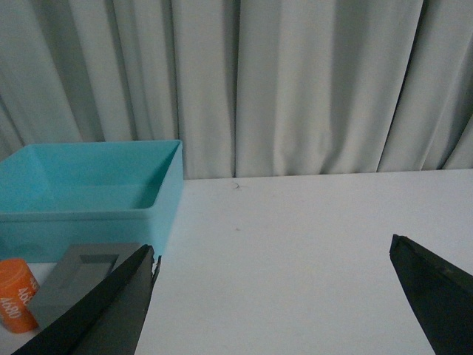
Query: Is the orange cylinder located at <18, 285> further left than the gripper is? Return a boolean.
Result: true
Query: After a 200 millimetres push forward along its pointing axis, is the end effector still shy of the orange cylinder located at <18, 285>? Return a boolean.
Result: false
Query: how far up or down should you move the gripper, in its own frame, to line up on the orange cylinder located at <18, 285>? Report lengths in mm.
Result: 196 millimetres down
